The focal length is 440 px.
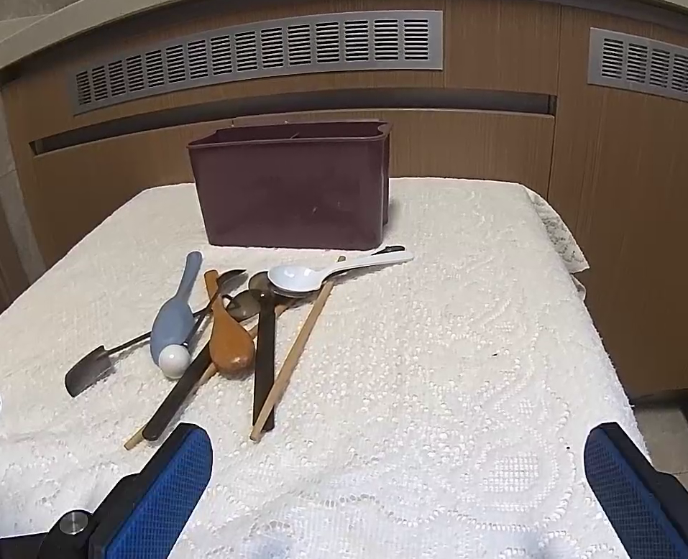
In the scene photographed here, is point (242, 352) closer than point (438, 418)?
No

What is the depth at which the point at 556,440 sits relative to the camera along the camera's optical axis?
199 mm

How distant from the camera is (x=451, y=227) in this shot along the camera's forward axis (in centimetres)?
42.6

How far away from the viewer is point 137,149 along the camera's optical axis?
61.9cm

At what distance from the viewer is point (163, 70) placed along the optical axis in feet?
1.804

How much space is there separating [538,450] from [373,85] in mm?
472

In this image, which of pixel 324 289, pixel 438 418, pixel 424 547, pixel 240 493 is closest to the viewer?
pixel 424 547

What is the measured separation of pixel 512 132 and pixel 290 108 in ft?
0.964

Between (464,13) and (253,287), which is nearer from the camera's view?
(253,287)

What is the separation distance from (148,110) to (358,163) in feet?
1.366

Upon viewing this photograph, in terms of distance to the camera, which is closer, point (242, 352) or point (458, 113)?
point (242, 352)

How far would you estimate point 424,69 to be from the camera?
50.2cm

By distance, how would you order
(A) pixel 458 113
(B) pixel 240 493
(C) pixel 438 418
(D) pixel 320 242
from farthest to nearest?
(A) pixel 458 113 → (D) pixel 320 242 → (C) pixel 438 418 → (B) pixel 240 493

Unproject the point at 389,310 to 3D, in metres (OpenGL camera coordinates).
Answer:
(0.032, -0.022, -0.315)

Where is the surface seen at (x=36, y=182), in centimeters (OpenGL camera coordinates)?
(-59.0, 18.6, -67.8)

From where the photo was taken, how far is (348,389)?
0.819 feet

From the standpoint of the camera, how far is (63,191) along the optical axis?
2.230 ft

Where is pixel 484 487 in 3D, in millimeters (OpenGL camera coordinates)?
(63, -97, -182)

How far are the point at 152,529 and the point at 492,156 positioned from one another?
0.562 m

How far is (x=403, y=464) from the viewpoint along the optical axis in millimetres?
200

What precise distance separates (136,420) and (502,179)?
510 mm

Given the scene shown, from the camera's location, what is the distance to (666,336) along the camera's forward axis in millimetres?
622

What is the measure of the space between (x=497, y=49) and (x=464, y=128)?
114mm
